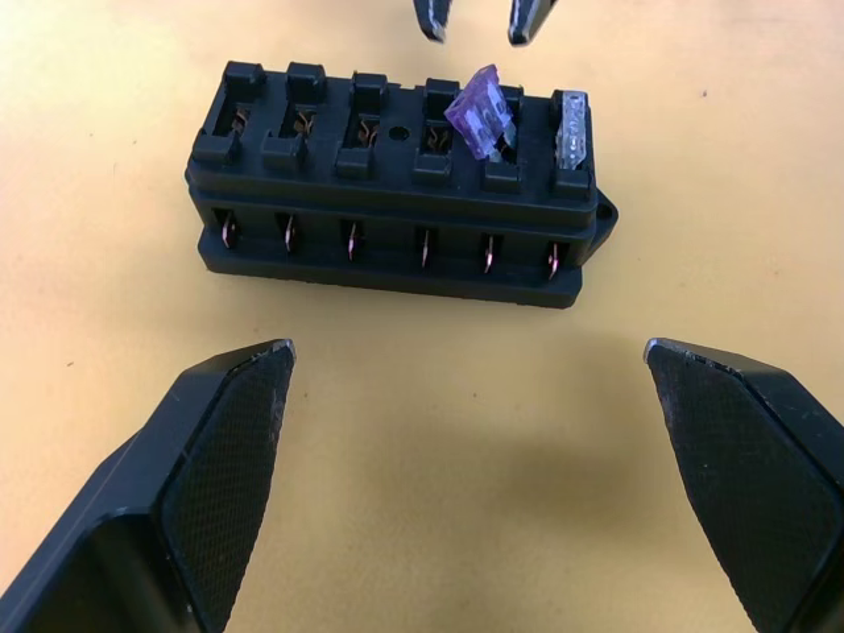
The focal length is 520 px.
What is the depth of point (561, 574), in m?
0.10
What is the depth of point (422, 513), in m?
0.10
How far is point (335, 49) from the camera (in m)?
0.17
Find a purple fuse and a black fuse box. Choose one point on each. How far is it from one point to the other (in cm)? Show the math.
Purple fuse: pixel (479, 115), depth ~ 10.8 cm
Black fuse box: pixel (326, 178), depth ~ 10.9 cm
Difference in the image plane ~ 3.5 cm
Depth difference = 10.9 - 10.8 = 0.1 cm
Distance = sqrt(difference in the image plane**2 + depth difference**2) = sqrt(3.5**2 + 0.1**2) = 3.5 cm
